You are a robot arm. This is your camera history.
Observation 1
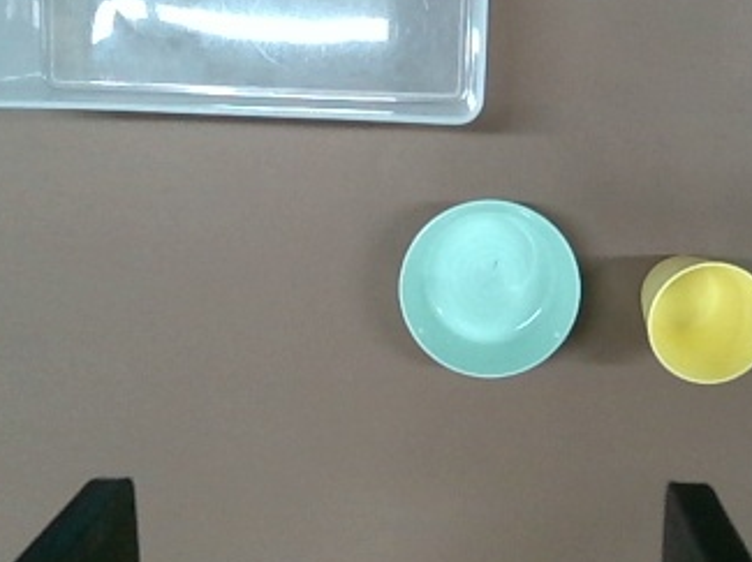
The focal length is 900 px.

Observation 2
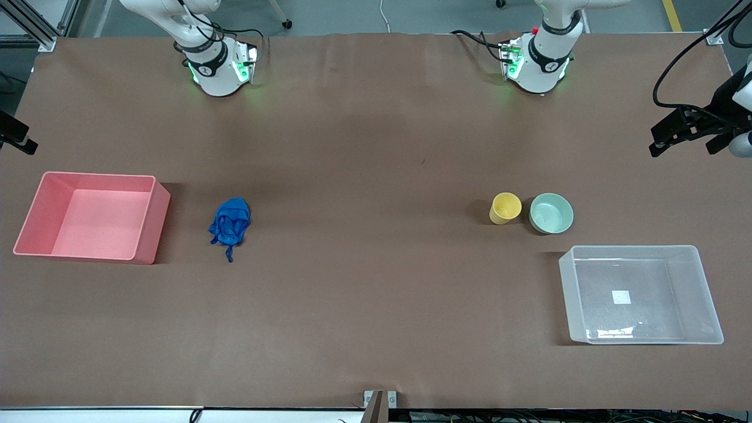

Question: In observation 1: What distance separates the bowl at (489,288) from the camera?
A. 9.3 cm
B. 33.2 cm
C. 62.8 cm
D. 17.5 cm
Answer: C

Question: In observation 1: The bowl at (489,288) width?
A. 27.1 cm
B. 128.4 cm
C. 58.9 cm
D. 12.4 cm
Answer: D

